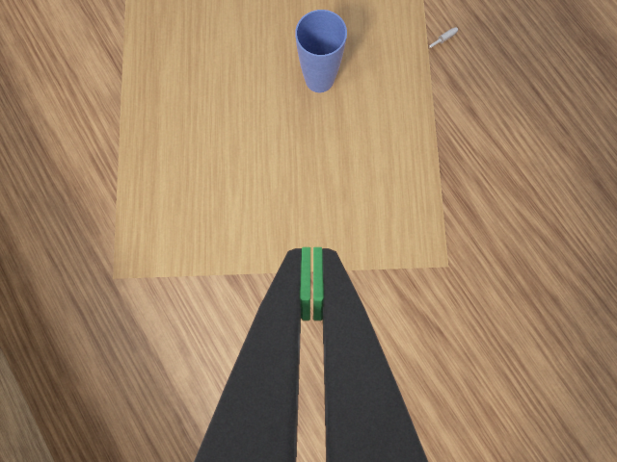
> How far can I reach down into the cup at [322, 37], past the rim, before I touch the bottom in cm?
8
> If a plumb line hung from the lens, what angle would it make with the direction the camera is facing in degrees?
7
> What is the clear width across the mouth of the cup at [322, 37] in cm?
5
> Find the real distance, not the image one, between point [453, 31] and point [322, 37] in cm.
18
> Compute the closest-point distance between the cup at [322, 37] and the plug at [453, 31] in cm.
13
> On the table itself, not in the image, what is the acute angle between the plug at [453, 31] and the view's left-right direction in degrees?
34
